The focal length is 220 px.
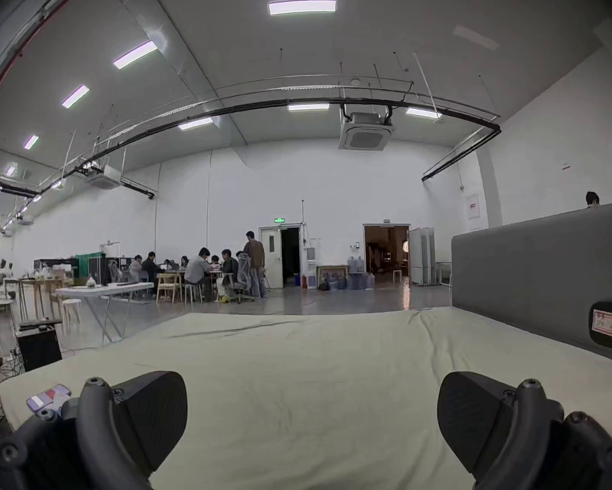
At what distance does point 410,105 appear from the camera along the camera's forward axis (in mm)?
3389

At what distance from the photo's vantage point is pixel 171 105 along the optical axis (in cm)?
457.1

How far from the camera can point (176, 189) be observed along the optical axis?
768.4 centimetres

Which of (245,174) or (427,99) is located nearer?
(427,99)

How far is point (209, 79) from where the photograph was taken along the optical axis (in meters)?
4.127

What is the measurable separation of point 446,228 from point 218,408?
27.993ft

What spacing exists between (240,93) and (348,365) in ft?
20.644

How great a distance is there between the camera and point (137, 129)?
5024 mm

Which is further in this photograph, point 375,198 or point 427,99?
point 375,198

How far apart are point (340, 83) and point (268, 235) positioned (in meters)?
5.146

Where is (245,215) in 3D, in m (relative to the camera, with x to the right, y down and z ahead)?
(-2.088, -1.042, 7.466)

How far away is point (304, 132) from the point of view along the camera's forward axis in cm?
719.2

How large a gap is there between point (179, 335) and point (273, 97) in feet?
19.813

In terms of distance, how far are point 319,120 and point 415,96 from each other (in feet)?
10.025

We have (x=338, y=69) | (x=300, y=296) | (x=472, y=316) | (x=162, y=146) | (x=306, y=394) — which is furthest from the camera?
(x=162, y=146)

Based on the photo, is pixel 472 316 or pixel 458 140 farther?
pixel 458 140

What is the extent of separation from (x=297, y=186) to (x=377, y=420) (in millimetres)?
7516

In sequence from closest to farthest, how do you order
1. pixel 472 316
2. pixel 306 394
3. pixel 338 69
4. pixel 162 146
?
1. pixel 306 394
2. pixel 472 316
3. pixel 338 69
4. pixel 162 146

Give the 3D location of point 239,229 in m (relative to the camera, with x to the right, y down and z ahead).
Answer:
(-2.268, -0.543, 7.425)

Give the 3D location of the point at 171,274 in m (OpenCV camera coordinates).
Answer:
(-3.228, 0.655, 4.680)

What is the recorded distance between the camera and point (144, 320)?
288.8 centimetres

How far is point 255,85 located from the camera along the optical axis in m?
4.607

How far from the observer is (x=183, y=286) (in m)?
4.861
